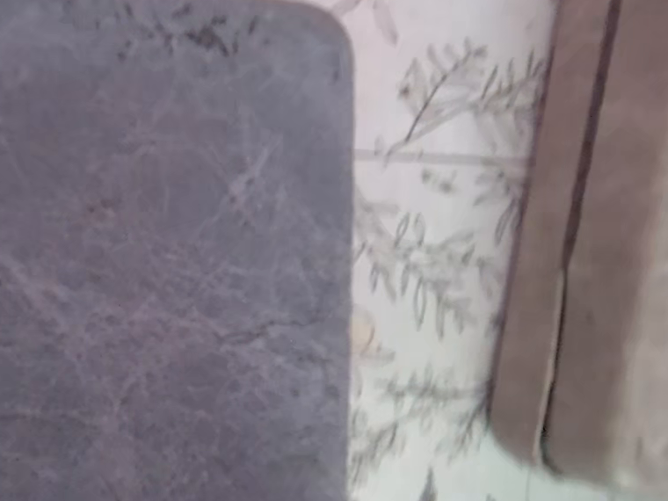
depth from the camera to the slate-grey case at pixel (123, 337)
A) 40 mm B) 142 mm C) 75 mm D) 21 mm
C
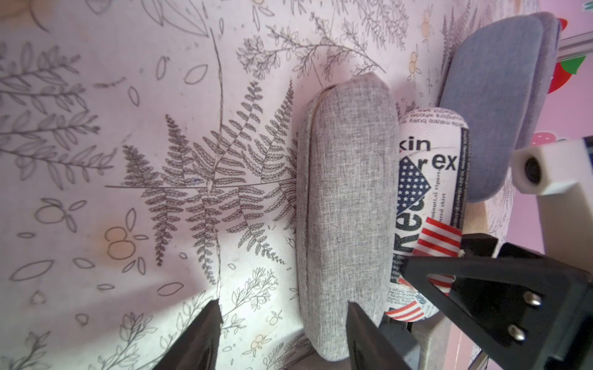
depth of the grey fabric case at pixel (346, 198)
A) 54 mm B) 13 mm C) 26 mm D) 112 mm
D
